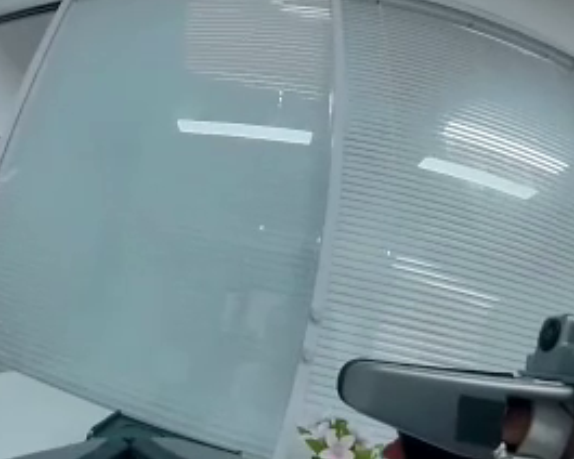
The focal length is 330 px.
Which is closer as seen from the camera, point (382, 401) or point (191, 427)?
point (382, 401)

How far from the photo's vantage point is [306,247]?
0.935 metres

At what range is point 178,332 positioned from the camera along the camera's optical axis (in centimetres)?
81.4

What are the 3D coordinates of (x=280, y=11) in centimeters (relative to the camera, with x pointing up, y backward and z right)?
(83.6, -122.9, 3.3)

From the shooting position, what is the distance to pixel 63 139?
951 millimetres

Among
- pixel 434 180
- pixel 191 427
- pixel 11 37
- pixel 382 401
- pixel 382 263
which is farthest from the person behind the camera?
pixel 11 37

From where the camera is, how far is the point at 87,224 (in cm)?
86.8

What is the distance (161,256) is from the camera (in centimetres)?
87.1

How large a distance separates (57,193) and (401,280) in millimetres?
1076

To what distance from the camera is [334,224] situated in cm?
95.2

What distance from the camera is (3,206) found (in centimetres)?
83.9

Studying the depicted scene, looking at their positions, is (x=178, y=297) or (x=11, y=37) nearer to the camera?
(x=178, y=297)

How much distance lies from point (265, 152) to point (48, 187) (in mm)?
718

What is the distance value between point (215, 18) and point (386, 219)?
3.147 feet

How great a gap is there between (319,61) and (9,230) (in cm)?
121.6

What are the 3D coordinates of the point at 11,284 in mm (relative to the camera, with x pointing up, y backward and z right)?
(-159, -766, -845)

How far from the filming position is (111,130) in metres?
0.981

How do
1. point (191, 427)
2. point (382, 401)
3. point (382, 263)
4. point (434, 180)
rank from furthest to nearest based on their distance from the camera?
point (434, 180), point (382, 263), point (191, 427), point (382, 401)

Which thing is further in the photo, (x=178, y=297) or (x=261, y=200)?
(x=261, y=200)

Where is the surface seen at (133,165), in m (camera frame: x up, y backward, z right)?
(0.215, -0.948, -0.461)

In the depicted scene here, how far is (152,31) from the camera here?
1.148 m

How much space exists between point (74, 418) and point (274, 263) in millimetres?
647

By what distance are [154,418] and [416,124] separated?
1185 mm
